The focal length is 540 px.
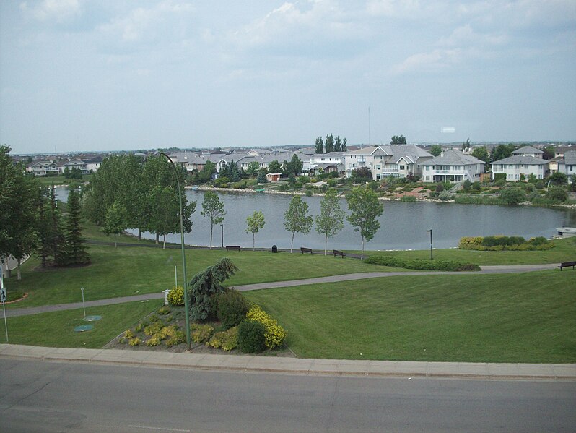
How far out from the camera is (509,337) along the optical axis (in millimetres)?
17200

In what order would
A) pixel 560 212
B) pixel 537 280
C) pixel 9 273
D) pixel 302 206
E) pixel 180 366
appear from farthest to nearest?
pixel 560 212 → pixel 302 206 → pixel 9 273 → pixel 537 280 → pixel 180 366

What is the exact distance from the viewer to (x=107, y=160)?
2485 inches

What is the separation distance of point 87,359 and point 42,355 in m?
1.62

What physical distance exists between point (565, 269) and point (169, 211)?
29.3 metres

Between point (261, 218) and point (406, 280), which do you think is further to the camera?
point (261, 218)

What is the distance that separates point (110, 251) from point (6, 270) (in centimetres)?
913

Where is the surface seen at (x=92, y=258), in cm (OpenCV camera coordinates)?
(-1225, 263, 3409)

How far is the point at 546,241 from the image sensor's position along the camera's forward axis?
40623 millimetres

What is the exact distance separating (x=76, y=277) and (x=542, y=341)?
2198cm

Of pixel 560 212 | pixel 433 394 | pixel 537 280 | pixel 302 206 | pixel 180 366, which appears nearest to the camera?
pixel 433 394

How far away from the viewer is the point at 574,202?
243 feet

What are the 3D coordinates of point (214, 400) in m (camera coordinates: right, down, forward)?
(-1.82, 4.52, 13.39)

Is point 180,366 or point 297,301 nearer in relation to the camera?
point 180,366

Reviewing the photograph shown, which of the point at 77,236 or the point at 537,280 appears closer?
the point at 537,280

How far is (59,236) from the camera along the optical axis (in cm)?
3086

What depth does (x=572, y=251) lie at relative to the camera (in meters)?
35.4

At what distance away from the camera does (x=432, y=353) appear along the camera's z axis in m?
16.0

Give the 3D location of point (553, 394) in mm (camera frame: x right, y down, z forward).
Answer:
(6408, 4278, 13083)

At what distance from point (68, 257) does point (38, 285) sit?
15.8ft

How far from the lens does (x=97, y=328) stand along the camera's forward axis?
1964 cm

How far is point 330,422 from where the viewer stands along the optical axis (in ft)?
39.1

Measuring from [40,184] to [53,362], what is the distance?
76.7 ft
